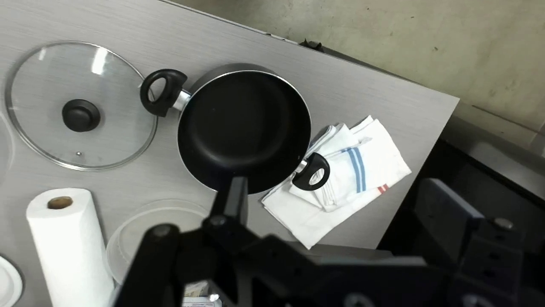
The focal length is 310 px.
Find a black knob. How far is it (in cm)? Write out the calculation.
Location: (80, 111)
Opposite edges: (79, 98), (83, 131)
Size in the image = √((83 − 79)² + (131 − 98)²) = 33 px
Actual size ≈ 5.6 cm
Distance = focal length × actual size / size in the image = 310 × 5.6 / 33 = 52.6 cm
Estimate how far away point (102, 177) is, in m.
0.641
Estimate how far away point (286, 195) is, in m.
0.758
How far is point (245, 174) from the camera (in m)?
0.667
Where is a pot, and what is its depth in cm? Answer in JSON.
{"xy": [245, 122], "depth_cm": 63.7}
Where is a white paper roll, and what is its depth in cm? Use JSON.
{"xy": [65, 228], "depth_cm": 56.2}
